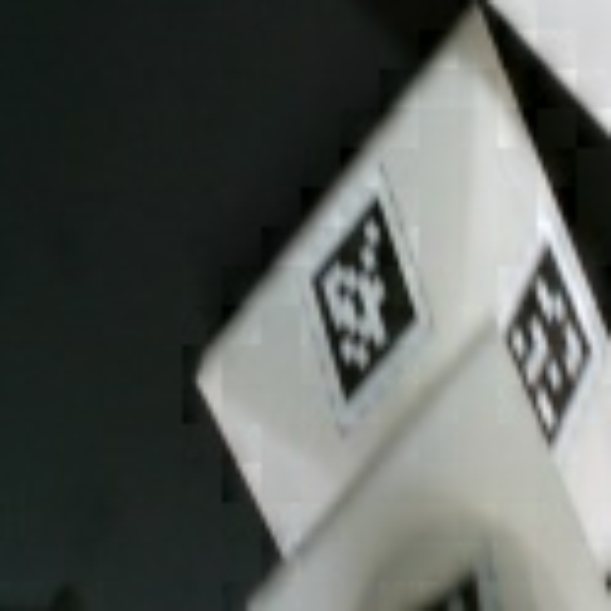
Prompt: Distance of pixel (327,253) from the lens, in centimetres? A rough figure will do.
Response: 18 cm.

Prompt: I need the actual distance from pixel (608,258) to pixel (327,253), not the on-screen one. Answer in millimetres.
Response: 71 mm.

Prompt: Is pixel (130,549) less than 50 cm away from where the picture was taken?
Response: Yes.

